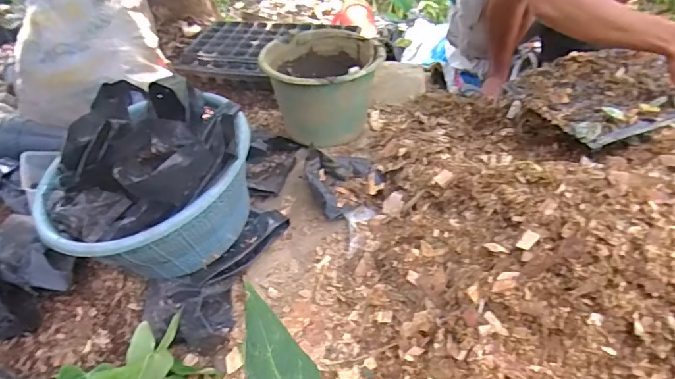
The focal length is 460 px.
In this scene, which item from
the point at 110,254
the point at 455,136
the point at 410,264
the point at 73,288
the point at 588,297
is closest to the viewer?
the point at 588,297

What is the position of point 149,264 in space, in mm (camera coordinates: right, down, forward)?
(-310, 124, 761)

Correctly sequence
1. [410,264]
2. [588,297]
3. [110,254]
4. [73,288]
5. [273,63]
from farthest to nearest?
[273,63] > [73,288] > [410,264] > [110,254] > [588,297]

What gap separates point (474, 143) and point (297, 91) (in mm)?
418

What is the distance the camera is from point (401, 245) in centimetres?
81.1

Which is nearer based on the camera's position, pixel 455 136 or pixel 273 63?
pixel 455 136

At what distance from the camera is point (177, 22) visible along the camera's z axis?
167.9cm

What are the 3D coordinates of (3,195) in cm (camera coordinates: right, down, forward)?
(-75.0, 1.4, 104.0)

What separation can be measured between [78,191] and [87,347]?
0.286 metres

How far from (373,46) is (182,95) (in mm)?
540

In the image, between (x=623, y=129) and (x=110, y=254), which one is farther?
(x=623, y=129)

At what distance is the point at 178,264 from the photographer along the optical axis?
2.564ft

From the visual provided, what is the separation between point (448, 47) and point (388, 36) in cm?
29.3

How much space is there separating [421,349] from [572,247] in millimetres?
256

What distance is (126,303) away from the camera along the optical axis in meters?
0.852

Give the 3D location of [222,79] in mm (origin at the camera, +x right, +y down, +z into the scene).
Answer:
(-369, -355, 1493)

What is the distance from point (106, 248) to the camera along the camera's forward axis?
2.200ft

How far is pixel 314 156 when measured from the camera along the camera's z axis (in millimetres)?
967

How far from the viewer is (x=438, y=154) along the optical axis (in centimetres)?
93.0

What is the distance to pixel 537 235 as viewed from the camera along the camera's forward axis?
2.148ft

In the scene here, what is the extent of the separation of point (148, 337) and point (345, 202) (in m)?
0.411

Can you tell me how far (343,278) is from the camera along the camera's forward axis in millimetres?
835

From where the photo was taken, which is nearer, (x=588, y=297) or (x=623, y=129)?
(x=588, y=297)
